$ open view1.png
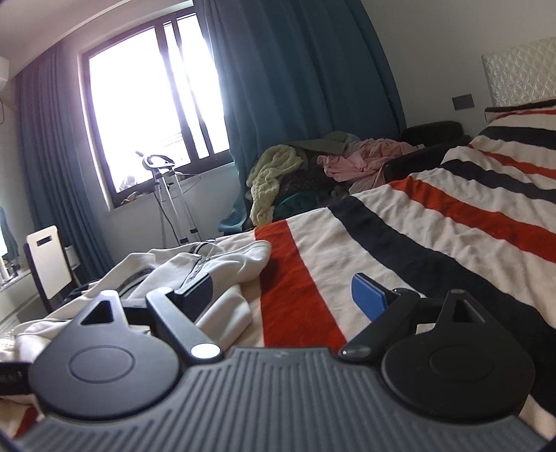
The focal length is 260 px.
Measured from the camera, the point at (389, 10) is 1.40 m away.
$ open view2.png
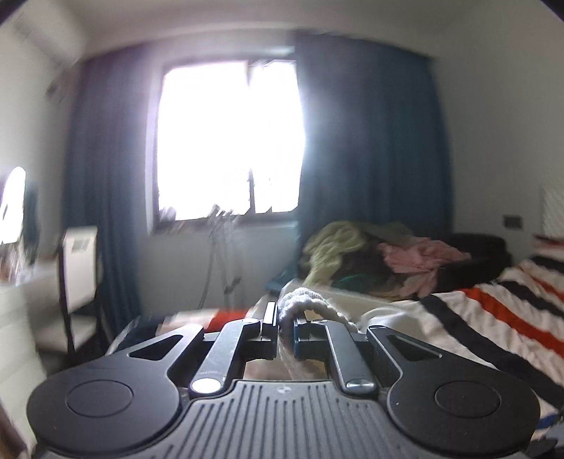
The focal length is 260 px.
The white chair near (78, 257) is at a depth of 1.06 m.
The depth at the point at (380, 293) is 1.38 m.
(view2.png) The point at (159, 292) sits 1.77 m from the camera.
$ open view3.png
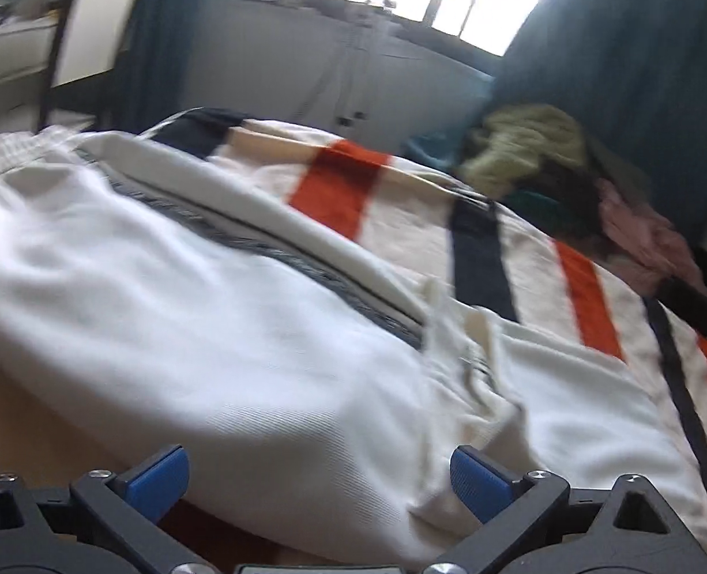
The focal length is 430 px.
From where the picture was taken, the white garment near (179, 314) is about 0.23 m away.
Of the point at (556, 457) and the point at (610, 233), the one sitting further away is the point at (610, 233).
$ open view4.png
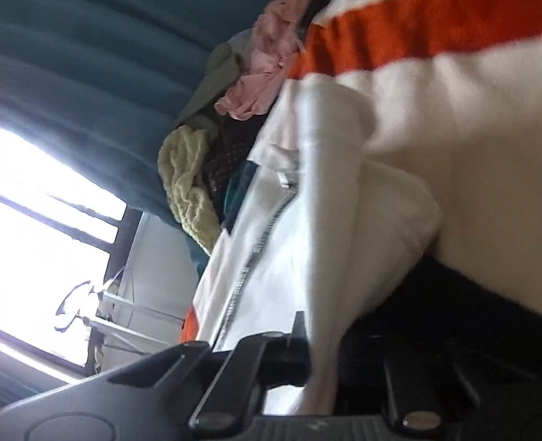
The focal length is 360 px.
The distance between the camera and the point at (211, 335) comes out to 0.39 m.
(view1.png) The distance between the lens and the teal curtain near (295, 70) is 1.69 m.
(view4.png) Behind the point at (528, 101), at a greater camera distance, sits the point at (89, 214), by 1.52 m.
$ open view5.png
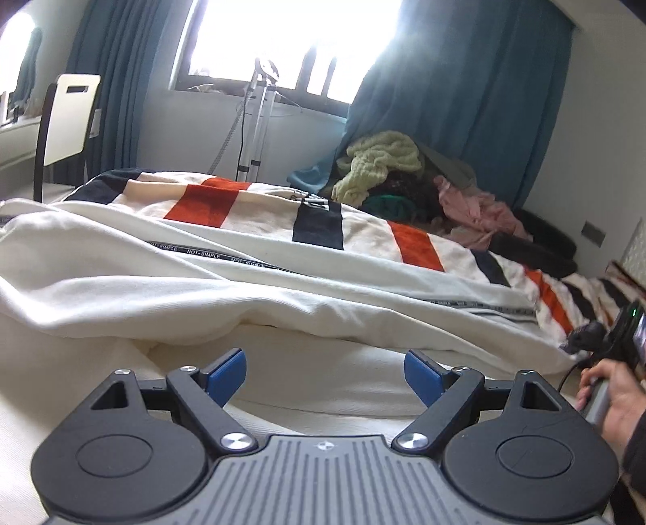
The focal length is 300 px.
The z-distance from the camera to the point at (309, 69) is 1.48 m.
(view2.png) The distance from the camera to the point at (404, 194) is 1.90 m.
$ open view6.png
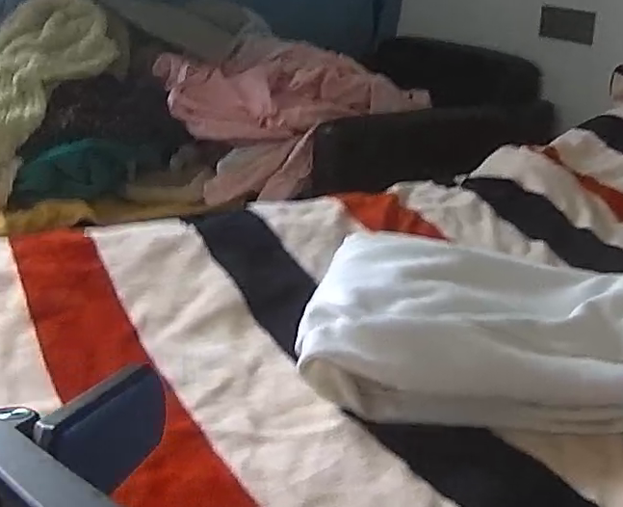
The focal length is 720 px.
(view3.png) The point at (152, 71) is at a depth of 1.49 m.
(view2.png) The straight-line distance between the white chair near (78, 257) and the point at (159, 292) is 0.78 m.
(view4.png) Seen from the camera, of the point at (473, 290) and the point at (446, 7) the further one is the point at (446, 7).
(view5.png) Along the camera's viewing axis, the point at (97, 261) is 0.25 m out.
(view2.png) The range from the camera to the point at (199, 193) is 1.92 m.
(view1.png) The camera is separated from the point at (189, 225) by 1.73 m.
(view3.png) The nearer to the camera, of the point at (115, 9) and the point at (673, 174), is the point at (115, 9).
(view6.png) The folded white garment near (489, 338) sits 0.58 m from the camera.
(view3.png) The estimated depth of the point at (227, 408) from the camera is 0.18 m.
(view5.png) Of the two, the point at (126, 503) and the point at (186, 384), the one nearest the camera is the point at (126, 503).
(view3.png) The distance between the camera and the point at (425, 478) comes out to 0.22 m.
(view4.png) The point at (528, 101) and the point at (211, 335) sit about 0.38 m from each other.
